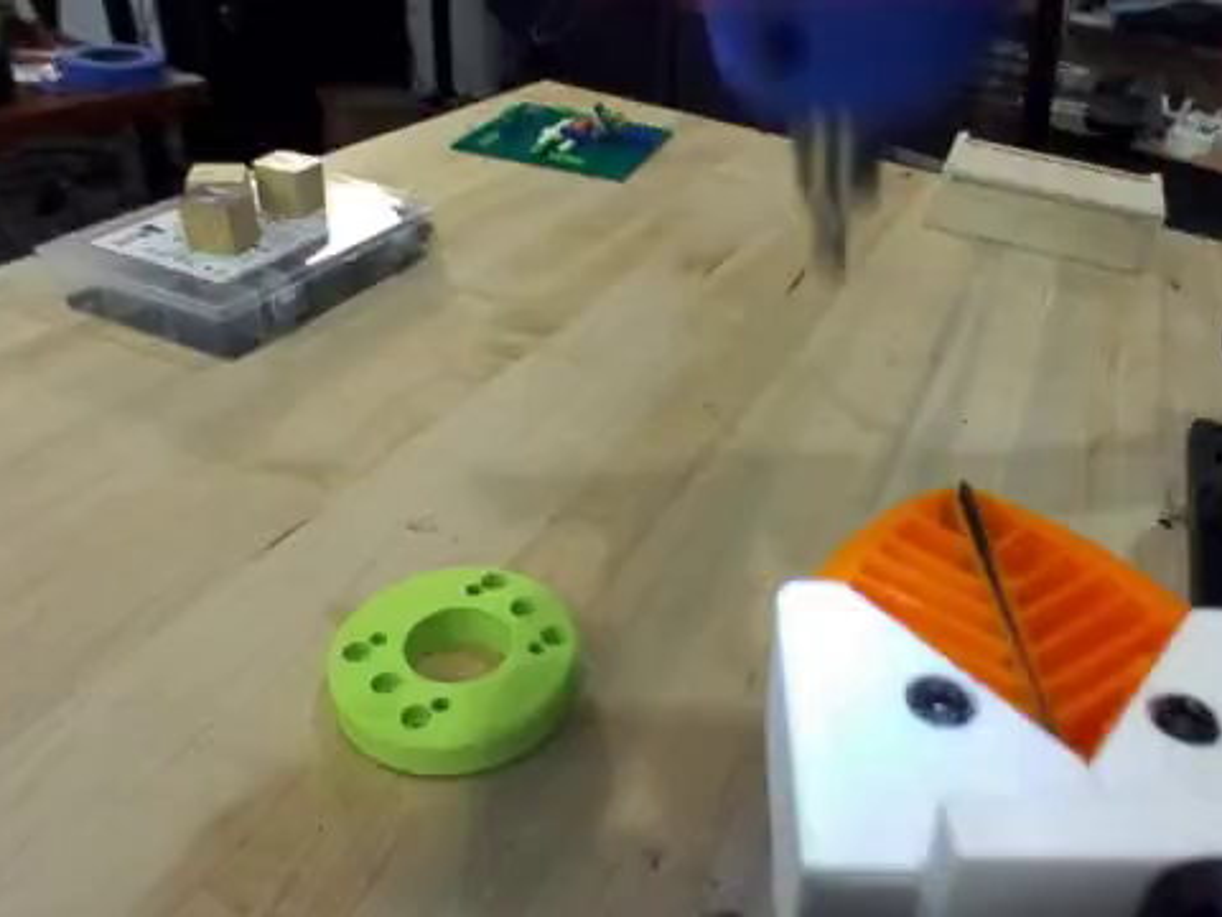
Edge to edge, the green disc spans 3.3 inches.
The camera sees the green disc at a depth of 11.9 inches.
